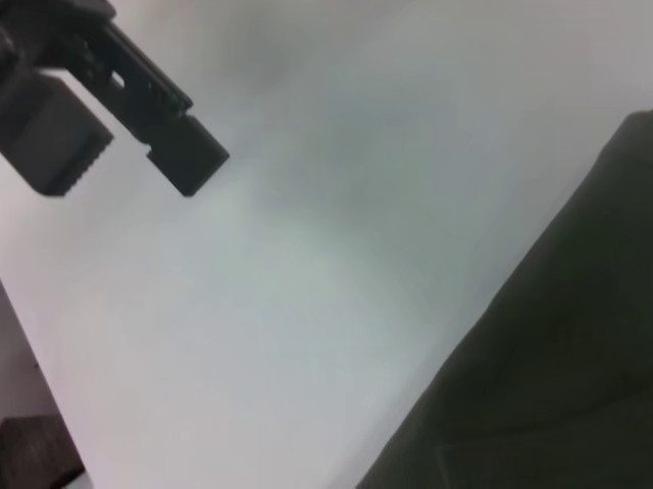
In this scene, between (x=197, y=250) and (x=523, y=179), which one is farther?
(x=197, y=250)

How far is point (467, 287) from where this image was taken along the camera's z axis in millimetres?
254

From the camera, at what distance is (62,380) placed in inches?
12.24

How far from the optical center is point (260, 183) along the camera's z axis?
29.5 centimetres

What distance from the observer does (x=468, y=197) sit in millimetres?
261

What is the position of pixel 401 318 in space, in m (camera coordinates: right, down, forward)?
(0.029, 0.030, 0.260)

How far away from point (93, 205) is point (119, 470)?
0.439ft

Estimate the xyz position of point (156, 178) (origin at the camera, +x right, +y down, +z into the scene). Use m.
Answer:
(-0.090, -0.035, 0.316)

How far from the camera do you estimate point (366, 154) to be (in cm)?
28.1

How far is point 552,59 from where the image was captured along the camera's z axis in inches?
10.32

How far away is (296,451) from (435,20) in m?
0.200

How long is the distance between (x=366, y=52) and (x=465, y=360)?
15.0cm

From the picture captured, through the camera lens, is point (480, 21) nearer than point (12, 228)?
Yes

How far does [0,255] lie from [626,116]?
1.036 feet

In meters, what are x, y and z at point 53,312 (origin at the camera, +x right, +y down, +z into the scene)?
(-0.144, 0.034, 0.321)

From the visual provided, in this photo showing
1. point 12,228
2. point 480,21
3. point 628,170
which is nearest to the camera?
point 628,170

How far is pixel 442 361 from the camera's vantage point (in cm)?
25.0

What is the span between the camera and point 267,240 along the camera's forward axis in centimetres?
28.7

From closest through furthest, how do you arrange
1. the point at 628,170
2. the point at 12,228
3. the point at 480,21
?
1. the point at 628,170
2. the point at 480,21
3. the point at 12,228

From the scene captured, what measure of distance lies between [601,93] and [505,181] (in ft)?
0.169

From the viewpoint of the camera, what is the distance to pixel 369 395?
0.845 feet
